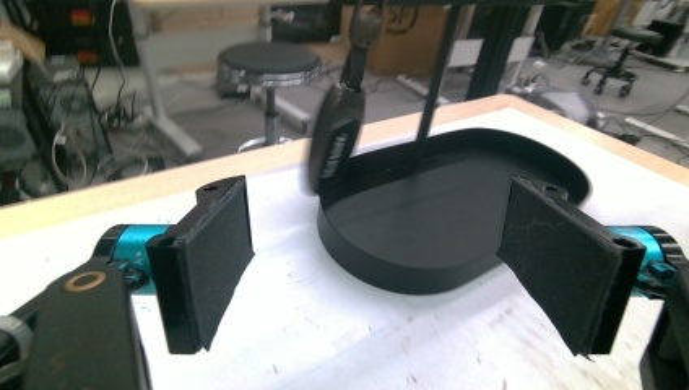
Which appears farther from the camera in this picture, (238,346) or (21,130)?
(21,130)

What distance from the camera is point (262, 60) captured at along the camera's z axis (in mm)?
1037

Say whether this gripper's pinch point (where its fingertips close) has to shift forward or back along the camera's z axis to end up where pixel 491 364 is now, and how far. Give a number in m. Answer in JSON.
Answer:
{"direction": "forward", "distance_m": 0.108}

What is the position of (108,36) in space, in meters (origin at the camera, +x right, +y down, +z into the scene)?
(-1.391, -0.932, 2.055)

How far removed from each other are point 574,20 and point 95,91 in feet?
13.53

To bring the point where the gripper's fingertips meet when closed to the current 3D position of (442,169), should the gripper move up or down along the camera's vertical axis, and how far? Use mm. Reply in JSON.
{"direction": "up", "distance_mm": 36}

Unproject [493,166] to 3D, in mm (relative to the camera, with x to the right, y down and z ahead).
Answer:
(178, -34, 423)

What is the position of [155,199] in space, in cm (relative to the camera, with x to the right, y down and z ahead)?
(-17.2, 0.4, 31.9)

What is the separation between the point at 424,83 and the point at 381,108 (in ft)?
2.10

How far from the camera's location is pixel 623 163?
46.1 centimetres

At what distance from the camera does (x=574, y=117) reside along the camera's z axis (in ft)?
5.71

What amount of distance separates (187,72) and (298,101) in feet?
2.51

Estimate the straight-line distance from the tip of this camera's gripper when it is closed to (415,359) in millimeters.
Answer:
147

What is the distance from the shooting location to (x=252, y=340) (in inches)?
8.67

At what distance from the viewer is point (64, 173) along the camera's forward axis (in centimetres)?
126.8

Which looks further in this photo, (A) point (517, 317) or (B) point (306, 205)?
(B) point (306, 205)

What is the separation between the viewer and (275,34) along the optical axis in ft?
8.07

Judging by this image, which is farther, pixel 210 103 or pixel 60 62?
pixel 210 103

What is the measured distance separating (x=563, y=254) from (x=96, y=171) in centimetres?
162.7

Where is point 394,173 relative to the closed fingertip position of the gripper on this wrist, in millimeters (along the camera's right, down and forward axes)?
(43, -31, 266)

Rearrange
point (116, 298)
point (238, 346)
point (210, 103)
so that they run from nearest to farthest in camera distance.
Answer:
1. point (116, 298)
2. point (238, 346)
3. point (210, 103)

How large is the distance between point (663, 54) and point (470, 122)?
14.567 feet

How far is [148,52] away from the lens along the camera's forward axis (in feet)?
4.84

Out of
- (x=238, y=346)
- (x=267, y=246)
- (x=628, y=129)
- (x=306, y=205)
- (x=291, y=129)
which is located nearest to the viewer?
(x=238, y=346)

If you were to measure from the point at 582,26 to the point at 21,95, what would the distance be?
14.538 feet

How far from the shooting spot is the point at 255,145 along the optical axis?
158.9cm

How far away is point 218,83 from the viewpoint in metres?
2.11
